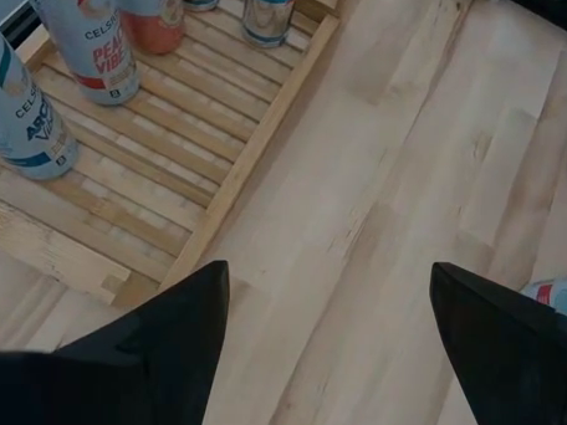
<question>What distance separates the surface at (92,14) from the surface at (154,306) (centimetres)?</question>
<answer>It's about 30.0 centimetres.</answer>
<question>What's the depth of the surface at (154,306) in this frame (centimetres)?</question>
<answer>It's 7.6 centimetres away.</answer>
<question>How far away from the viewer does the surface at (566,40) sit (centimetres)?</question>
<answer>The depth is 53.5 centimetres.</answer>
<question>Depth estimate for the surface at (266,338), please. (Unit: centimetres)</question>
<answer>Looks like 36.0 centimetres.</answer>
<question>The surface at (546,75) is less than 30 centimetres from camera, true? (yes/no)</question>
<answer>no</answer>
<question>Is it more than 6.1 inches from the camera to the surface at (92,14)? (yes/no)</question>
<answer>yes</answer>
